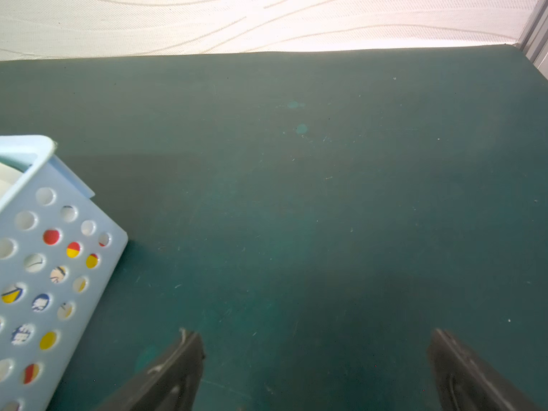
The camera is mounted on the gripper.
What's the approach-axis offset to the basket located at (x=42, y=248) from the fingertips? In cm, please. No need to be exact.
4 cm
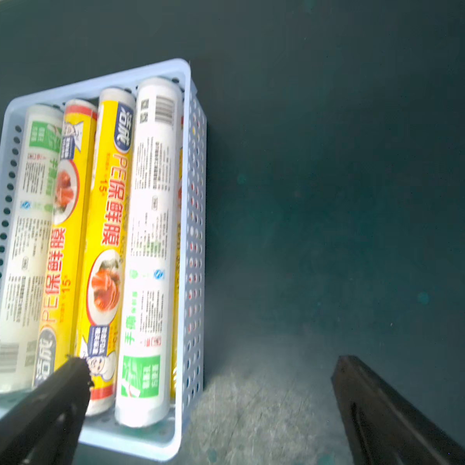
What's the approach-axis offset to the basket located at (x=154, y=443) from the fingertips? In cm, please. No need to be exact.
5 cm
